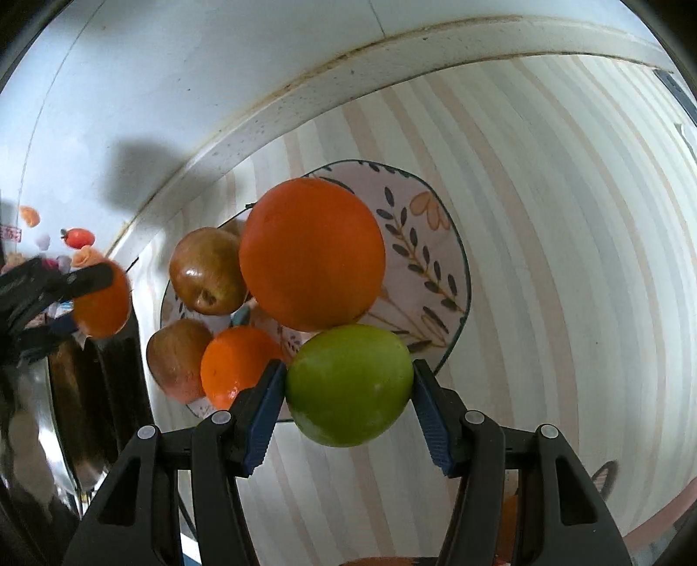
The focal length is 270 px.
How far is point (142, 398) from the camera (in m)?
0.286
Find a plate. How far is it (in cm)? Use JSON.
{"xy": [435, 244], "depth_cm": 14.3}
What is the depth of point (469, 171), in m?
0.156
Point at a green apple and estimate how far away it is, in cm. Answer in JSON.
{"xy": [348, 383], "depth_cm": 9.2}
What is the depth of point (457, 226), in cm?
15.8
